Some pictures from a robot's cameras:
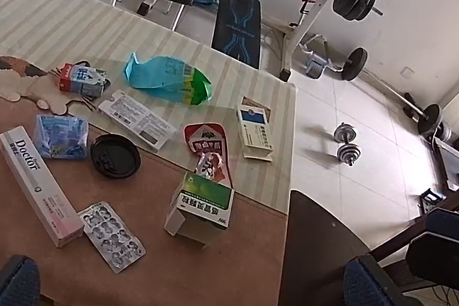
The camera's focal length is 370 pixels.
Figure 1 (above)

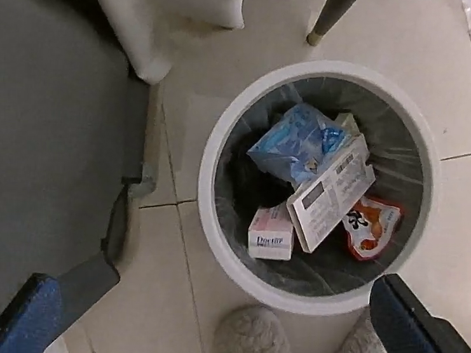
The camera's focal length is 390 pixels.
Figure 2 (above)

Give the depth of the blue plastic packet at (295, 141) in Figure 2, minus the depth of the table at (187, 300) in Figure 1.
-11.5cm

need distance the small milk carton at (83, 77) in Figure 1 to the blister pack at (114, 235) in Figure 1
32.0cm

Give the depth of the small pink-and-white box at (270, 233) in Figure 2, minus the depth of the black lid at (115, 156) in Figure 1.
-25.7cm

